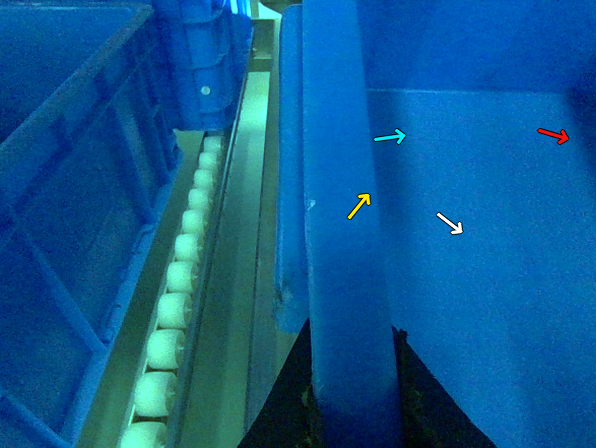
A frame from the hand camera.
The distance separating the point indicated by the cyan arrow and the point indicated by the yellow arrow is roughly 9.2 in.
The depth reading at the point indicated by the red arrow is 11.9 in.
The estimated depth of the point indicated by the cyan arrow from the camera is 11.9 in.
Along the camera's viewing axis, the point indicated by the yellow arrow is 3.3 in out.
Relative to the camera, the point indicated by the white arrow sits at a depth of 10.5 in.
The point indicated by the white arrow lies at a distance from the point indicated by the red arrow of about 4.8 in.
